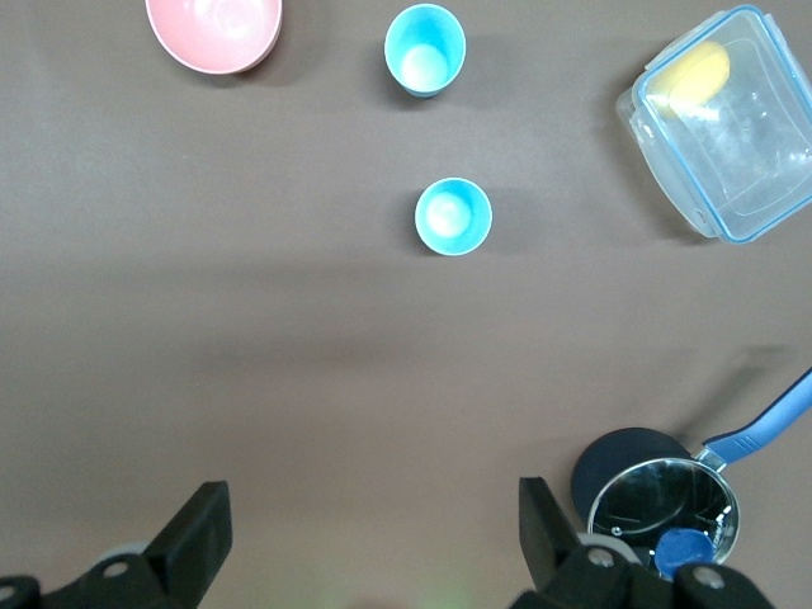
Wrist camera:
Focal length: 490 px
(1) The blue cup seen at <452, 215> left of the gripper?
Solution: No.
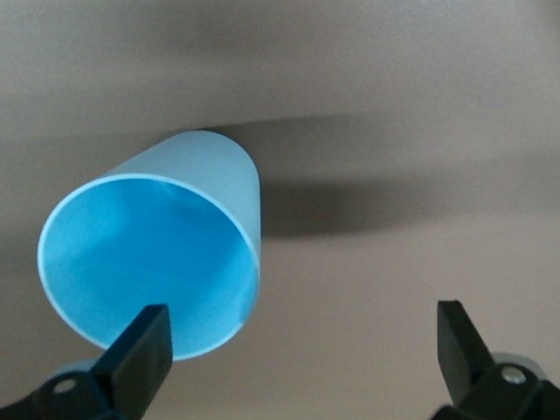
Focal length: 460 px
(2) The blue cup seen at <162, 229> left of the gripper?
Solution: Yes.
